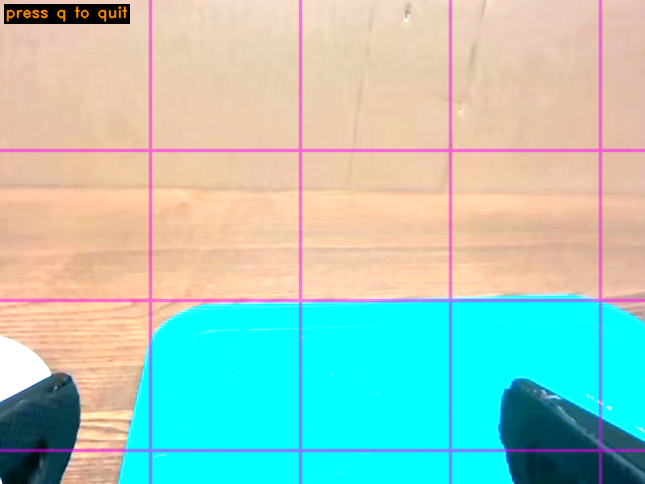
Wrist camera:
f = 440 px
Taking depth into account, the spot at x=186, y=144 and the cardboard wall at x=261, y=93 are 117 mm apart.
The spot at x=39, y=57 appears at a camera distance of 471 mm.
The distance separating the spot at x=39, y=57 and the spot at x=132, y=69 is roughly 101 mm.
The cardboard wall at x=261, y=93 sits 544 mm from the camera.
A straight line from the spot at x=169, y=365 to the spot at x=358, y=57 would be 428 mm long.
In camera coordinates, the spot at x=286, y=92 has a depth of 550 mm.
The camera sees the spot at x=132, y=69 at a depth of 500 mm.
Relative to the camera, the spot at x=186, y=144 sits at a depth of 555 mm.
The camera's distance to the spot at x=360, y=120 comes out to 589 mm.
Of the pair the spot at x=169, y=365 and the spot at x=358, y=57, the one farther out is the spot at x=358, y=57.
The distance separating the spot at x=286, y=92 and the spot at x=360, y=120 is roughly 107 mm.
